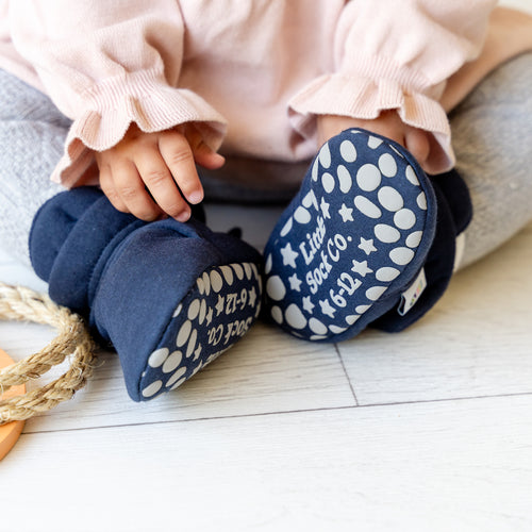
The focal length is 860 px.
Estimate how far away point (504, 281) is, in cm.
59.5
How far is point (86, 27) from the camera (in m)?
0.50
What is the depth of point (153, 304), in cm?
42.4
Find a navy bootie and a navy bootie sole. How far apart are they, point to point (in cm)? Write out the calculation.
Navy bootie: pixel (147, 285), depth ~ 43.2 cm
Navy bootie sole: pixel (349, 238), depth ~ 44.2 cm
Gap across the image ~ 10.5 cm
Depth gap = 44.2 - 43.2 = 1.0 cm
Total distance = sqrt(gap across the image**2 + depth gap**2) = sqrt(10.5**2 + 1.0**2) = 10.5 cm
